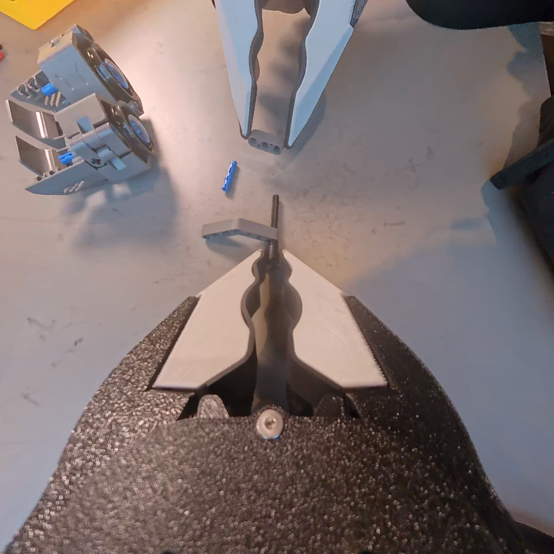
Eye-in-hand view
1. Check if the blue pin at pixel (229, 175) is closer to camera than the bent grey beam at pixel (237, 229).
No
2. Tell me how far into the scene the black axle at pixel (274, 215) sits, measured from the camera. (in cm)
About 16 centimetres.
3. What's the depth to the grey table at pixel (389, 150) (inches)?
Roughly 7 inches from the viewpoint.
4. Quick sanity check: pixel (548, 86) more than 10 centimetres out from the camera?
Yes
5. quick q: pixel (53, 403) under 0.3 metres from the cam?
Yes
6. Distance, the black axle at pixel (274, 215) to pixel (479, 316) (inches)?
Straight line: 6 inches.
